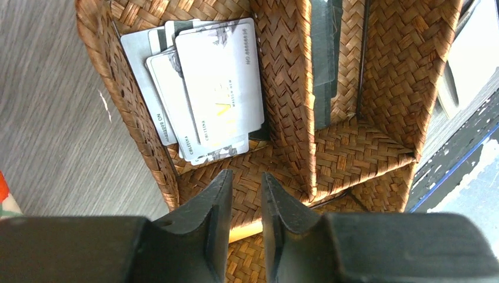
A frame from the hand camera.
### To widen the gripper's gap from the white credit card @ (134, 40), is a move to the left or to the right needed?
Right

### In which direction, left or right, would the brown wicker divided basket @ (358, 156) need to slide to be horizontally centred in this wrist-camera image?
Left

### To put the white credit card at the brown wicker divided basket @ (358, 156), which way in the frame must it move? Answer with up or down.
Down

